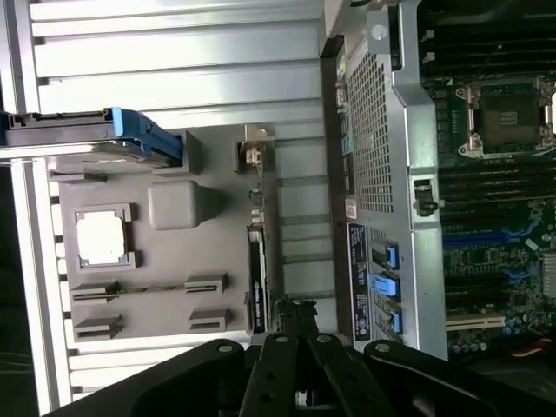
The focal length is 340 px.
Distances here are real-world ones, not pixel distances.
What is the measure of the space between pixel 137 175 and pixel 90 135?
0.151 metres

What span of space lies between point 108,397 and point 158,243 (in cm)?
28.1

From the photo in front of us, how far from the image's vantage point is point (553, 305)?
0.343m

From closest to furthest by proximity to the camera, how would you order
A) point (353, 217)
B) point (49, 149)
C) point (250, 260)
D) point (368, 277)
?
point (49, 149)
point (250, 260)
point (353, 217)
point (368, 277)

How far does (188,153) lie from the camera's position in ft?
1.002

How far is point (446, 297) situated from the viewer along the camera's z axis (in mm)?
339

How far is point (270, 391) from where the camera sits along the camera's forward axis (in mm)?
77

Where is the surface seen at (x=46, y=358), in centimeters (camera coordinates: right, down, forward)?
(-24.3, 15.4, 35.6)

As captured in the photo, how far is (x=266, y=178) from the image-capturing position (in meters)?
0.347

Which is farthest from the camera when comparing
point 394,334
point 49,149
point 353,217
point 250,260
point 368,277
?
point 368,277

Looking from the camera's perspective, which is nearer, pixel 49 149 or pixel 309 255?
pixel 49 149

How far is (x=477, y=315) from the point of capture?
1.100ft

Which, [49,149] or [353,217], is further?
[353,217]

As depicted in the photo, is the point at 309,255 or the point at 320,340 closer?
the point at 320,340

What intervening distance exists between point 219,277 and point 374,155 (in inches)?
7.42

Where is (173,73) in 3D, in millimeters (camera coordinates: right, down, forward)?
(-105, -141, 344)

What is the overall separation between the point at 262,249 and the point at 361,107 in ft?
0.440

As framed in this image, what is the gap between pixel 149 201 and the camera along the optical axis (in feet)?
0.672

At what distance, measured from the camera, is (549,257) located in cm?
33.3

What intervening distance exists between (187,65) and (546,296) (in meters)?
0.431

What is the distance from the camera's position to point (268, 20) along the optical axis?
13.42 inches

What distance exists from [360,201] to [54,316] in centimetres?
33.2

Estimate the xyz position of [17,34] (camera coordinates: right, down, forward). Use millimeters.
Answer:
(-261, -180, 341)
